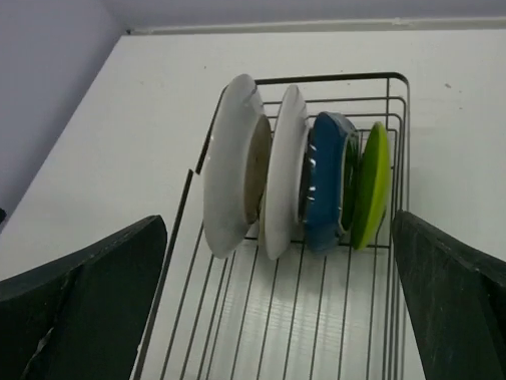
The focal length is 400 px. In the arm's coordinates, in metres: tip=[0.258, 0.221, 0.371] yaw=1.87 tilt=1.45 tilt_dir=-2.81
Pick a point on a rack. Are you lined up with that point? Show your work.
Rack: pixel (248, 332)
Going straight down, the gripper lands at: (373, 354)
Gap right in the picture ≈ -0.143 m
Gap up in the picture ≈ 0.031 m
Picture right, in the arm's axes = (cos(yaw), sin(yaw)) = (cos(1.87), sin(1.87)) = (-0.295, 0.956)
Picture up, in the arm's axes = (-sin(yaw), cos(yaw)) = (-0.956, -0.295)
Move = gap right × picture right + gap up × picture up = -0.143 × (-0.295, 0.956) + 0.031 × (-0.956, -0.295) = (0.013, -0.146) m
Target = tip + move = (0.258, 0.221) + (0.013, -0.146) = (0.271, 0.075) m
Length of the move = √(0.013² + (-0.146)²) = 0.147 m
Lined up (within 0.02 m)? 0.147 ≥ 0.02, so no
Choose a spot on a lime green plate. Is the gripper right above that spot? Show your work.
Lime green plate: pixel (374, 181)
Going straight down, the gripper lands at: (373, 354)
Gap right in the picture ≈ 0.030 m
Gap up in the picture ≈ 0.136 m
Picture right, in the arm's axes = (cos(yaw), sin(yaw)) = (cos(1.87), sin(1.87)) = (-0.295, 0.956)
Picture up, in the arm's axes = (-sin(yaw), cos(yaw)) = (-0.956, -0.295)
Move = gap right × picture right + gap up × picture up = 0.030 × (-0.295, 0.956) + 0.136 × (-0.956, -0.295) = (-0.139, -0.011) m
Target = tip + move = (0.258, 0.221) + (-0.139, -0.011) = (0.119, 0.210) m
Length of the move = √((-0.139)² + (-0.011)²) = 0.139 m
Lined up (within 0.02 m)? 0.139 ≥ 0.02, so no
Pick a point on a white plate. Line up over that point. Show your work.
White plate: pixel (292, 126)
Going straight down, the gripper lands at: (373, 354)
Gap right in the picture ≈ -0.039 m
Gap up in the picture ≈ 0.180 m
Picture right, in the arm's axes = (cos(yaw), sin(yaw)) = (cos(1.87), sin(1.87)) = (-0.295, 0.956)
Picture up, in the arm's axes = (-sin(yaw), cos(yaw)) = (-0.956, -0.295)
Move = gap right × picture right + gap up × picture up = -0.039 × (-0.295, 0.956) + 0.180 × (-0.956, -0.295) = (-0.161, -0.090) m
Target = tip + move = (0.258, 0.221) + (-0.161, -0.090) = (0.097, 0.131) m
Length of the move = √((-0.161)² + (-0.090)²) = 0.184 m
Already lined up (within 0.02 m)? 0.184 ≥ 0.02, so no
